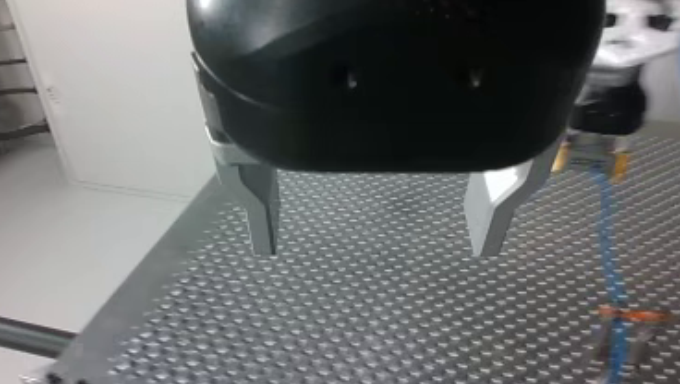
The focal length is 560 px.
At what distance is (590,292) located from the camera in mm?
585

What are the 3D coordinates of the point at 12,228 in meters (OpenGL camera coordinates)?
(-1.077, -0.119, -1.836)

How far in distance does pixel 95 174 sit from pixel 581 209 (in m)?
1.699

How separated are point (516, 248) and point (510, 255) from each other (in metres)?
0.016

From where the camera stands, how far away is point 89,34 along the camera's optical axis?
5.344 ft

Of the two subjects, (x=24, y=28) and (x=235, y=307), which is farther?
(x=24, y=28)

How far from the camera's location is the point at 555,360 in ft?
1.680

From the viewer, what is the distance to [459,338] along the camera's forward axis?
1.751ft

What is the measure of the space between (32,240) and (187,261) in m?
1.407

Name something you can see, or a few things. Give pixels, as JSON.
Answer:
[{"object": "clip", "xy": [629, 316]}]

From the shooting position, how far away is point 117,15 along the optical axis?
156.8cm

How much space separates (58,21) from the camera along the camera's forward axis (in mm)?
1633

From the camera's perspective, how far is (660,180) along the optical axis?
76.1cm

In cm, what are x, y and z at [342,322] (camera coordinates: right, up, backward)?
(0.3, -13.0, -55.2)

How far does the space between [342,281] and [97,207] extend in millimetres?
1558

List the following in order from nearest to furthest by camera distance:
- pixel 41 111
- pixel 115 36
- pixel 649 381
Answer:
pixel 649 381 → pixel 115 36 → pixel 41 111

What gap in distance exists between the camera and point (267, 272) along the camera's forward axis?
614mm

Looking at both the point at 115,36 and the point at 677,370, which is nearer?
the point at 677,370
